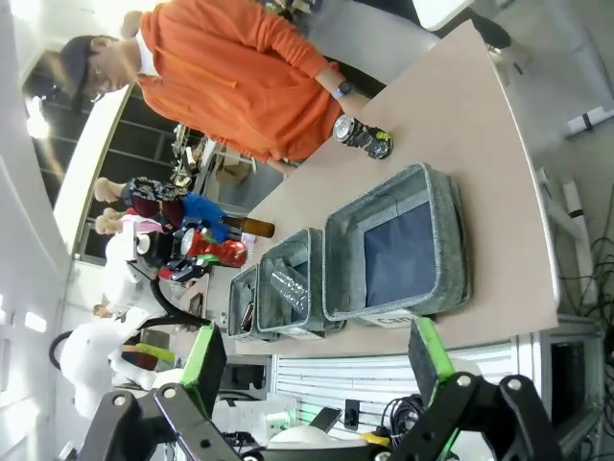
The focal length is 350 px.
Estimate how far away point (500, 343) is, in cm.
52.5
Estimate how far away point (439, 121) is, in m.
0.597
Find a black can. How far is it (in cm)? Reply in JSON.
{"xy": [352, 133], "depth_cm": 65.8}
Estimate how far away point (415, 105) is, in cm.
66.5
